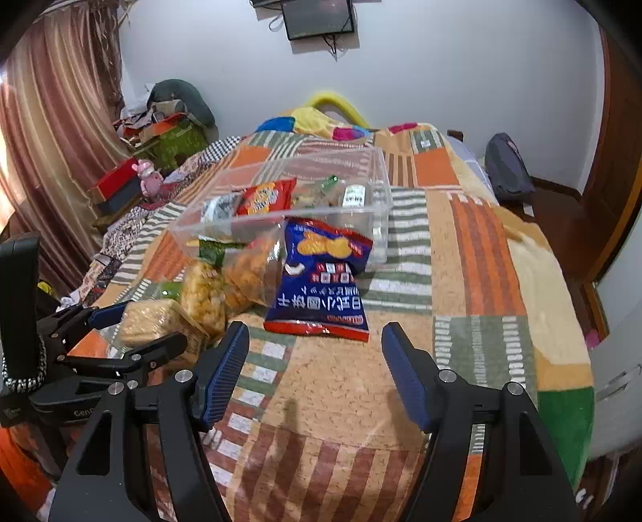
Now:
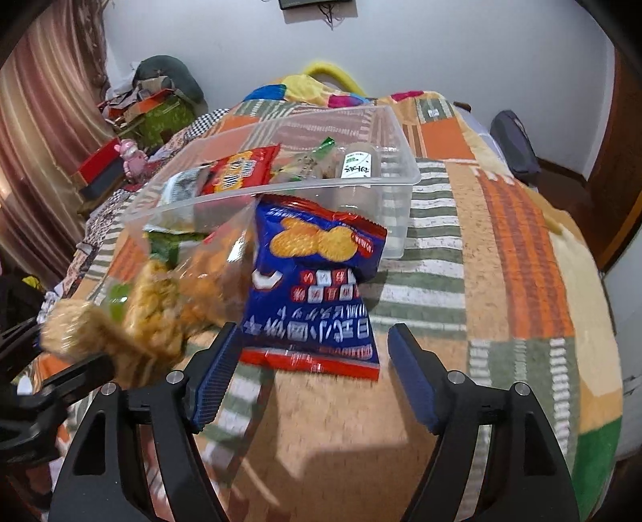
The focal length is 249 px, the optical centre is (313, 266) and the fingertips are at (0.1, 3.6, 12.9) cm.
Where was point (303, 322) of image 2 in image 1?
[317, 296]
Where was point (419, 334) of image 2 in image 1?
[397, 311]
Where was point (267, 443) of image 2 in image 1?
[289, 387]
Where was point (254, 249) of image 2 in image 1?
[285, 251]
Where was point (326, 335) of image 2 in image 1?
[332, 306]
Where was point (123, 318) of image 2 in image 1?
[180, 303]
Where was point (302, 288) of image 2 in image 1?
[317, 273]
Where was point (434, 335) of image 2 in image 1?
[408, 312]
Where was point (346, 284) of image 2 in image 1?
[344, 272]
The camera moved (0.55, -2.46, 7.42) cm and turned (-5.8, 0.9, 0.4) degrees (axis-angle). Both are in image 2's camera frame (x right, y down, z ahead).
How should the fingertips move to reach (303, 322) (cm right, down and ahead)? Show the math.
Same point in image 1: (317, 296)
Lens distortion: small
With the camera's turn undone = (317, 296) rotated by (5.8, -0.9, -0.4) degrees = (313, 271)
Disparity in y = 271 - 322 = -51 px
Pixels from centre = 271 - 266 = 5 px
Depth = (focal length × move down - pixels from centre × move ahead) / disparity = (249 × (-2.46) - 5 × 7.42) / (-51) = (-612.54 - 37.1) / (-51) = -649.64 / (-51) = 12.7 cm
Right of the camera = (x - centre x) × depth / focal length = (303 - 313) × 12.7 / 249 = -0.5 cm
Down from the camera = (y - centre y) × depth / focal length = (322 - 266) × 12.7 / 249 = 2.9 cm
From the fingertips = (right, down, depth) - fingertips = (-0.5, 2.9, 12.7) - (0.1, 3.6, 12.9) = (-0.6, -0.7, -0.2) cm
Is that point where the fingertips would close? yes
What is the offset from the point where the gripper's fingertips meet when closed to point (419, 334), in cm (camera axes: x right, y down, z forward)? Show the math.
Same point in image 1: (397, 311)
Lens distortion: too large to triangulate
Estimated depth ≈ 14.2 cm
Right of the camera ≈ 6.6 cm
Down from the camera ≈ 4.2 cm
From the fingertips = (right, down, depth) - fingertips = (6.6, 4.2, 14.2) - (0.1, 3.6, 12.9) = (6.5, 0.6, 1.3) cm
Is that point where the fingertips would close? no
